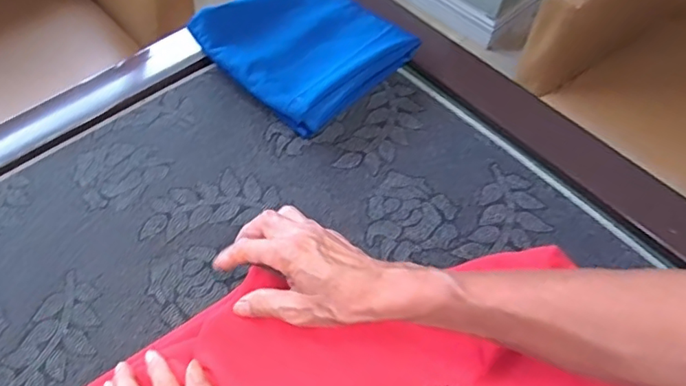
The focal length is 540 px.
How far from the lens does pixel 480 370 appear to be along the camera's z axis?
18.18 inches

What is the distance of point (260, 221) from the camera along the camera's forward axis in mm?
456

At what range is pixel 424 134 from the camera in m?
0.63

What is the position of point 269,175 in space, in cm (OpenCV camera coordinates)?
(-8.3, -1.9, 57.6)

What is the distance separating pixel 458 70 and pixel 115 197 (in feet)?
1.41

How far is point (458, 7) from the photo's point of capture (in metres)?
1.75

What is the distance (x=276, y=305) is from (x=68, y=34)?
0.96 m

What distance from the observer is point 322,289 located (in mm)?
397

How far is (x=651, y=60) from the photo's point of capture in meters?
1.21

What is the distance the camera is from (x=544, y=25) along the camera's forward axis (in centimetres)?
103.9

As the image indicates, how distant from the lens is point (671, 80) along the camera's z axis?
1.21m

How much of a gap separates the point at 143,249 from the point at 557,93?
0.94 meters

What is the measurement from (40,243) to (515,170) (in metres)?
0.50

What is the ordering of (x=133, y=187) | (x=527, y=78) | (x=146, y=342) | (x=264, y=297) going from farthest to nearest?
(x=527, y=78)
(x=133, y=187)
(x=146, y=342)
(x=264, y=297)

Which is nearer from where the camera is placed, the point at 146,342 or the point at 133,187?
the point at 146,342

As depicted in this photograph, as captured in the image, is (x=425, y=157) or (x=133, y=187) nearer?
(x=133, y=187)

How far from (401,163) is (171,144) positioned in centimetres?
25.5

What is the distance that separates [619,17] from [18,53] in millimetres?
1232

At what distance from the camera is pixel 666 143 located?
1.24 meters

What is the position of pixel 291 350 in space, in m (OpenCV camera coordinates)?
(-0.045, 0.131, 0.449)

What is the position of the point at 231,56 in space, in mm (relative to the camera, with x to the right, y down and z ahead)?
(-132, -160, 612)

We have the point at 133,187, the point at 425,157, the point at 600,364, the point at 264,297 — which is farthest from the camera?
the point at 425,157

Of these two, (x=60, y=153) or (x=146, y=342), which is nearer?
(x=146, y=342)
